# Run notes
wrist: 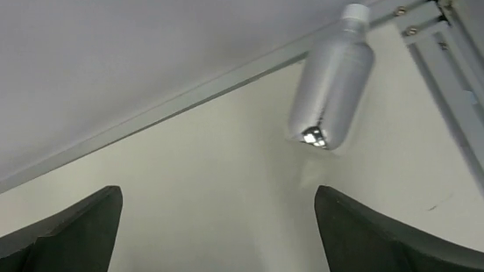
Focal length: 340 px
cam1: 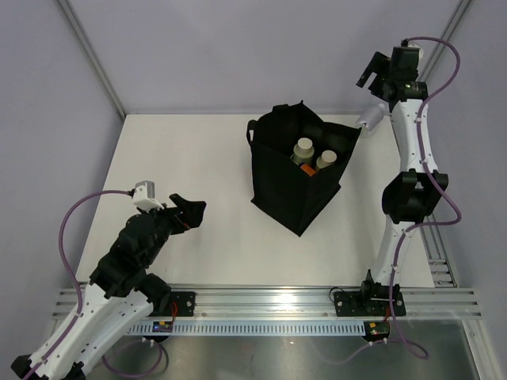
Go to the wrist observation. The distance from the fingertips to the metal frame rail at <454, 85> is 37.9 centimetres.
